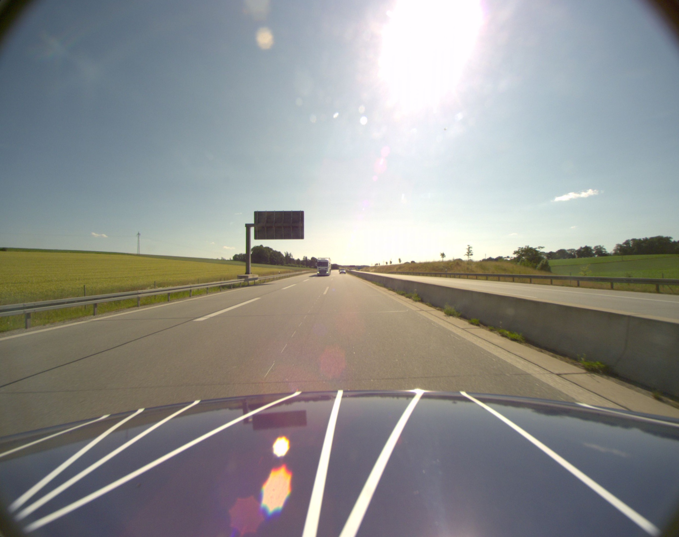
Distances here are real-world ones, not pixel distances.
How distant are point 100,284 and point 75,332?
28.9 meters

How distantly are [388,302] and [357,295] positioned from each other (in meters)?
3.18

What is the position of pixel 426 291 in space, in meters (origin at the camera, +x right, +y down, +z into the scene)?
(3.75, 0.91, 10.48)

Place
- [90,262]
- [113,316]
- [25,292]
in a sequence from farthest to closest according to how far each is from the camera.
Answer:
1. [90,262]
2. [25,292]
3. [113,316]

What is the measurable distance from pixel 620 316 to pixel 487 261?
46.7 metres

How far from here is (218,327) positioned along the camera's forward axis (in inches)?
285

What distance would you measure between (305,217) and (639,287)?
3121 cm

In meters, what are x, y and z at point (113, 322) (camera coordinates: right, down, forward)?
(-7.99, 1.81, 8.36)

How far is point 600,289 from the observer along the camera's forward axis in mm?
14701

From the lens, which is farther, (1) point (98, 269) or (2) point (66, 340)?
(1) point (98, 269)

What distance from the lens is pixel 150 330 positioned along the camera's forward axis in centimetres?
719

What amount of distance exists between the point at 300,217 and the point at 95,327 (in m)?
27.4

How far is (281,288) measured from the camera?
68.4 feet

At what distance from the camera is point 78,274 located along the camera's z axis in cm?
4039

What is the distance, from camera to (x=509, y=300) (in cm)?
1169

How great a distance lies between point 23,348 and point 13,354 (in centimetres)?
65

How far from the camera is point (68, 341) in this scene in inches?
244

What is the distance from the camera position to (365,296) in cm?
1376

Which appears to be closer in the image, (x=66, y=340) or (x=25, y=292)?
(x=66, y=340)

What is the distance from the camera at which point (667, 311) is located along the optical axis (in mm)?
8344

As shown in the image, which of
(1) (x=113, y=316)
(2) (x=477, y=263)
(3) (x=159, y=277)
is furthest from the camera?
(2) (x=477, y=263)

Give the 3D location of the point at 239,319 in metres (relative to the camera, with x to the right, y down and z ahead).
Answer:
(-3.58, 1.69, 8.38)
